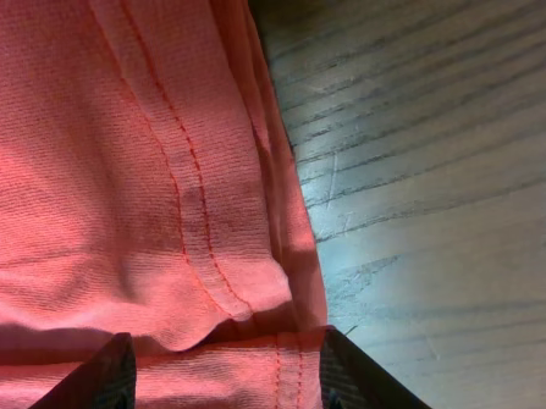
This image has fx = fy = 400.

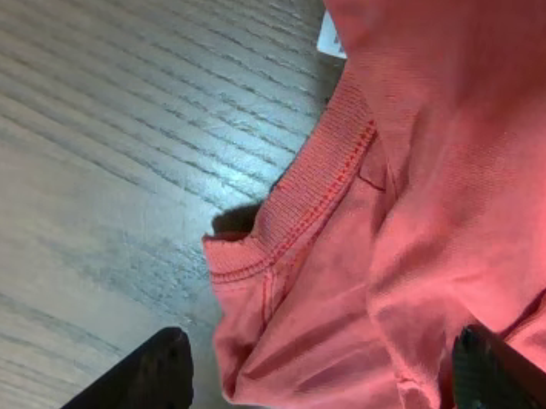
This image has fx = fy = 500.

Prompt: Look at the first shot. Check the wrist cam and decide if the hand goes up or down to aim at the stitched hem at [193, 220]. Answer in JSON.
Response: {"value": "up"}

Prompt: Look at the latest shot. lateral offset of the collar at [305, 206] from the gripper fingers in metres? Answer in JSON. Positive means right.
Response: {"right_m": -0.006}

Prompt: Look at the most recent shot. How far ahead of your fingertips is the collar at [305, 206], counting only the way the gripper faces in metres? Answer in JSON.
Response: {"value_m": 0.078}

